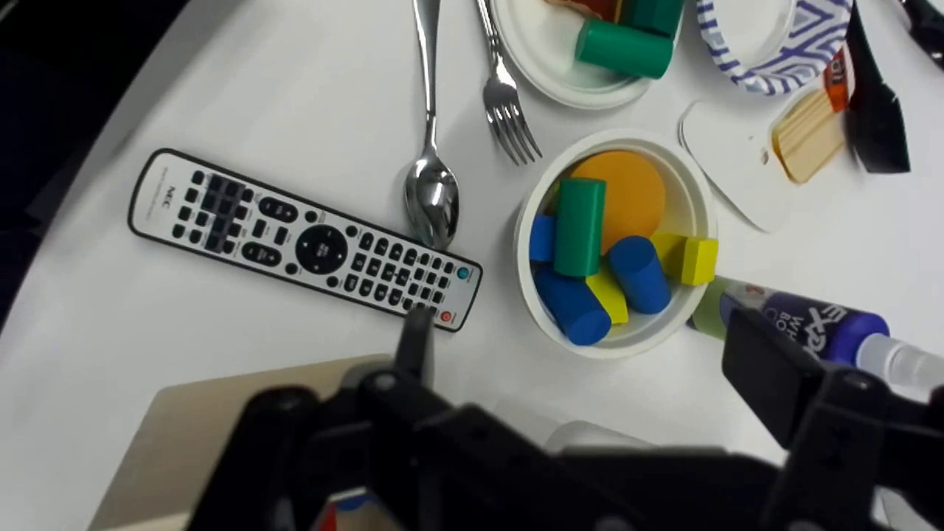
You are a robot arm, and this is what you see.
Could you estimate how far the white bowl is from the camera (cm)? Answer: 37.6 centimetres
Could you estimate how far the spoon is from the camera (cm)? Answer: 34.3 centimetres
Could you estimate how far the plate is from the camera (cm)? Answer: 36.7 centimetres
Could you estimate how far the remote is from the camera (cm)? Answer: 32.5 centimetres
Could you estimate how far the fork is from the camera (cm)? Answer: 36.7 centimetres
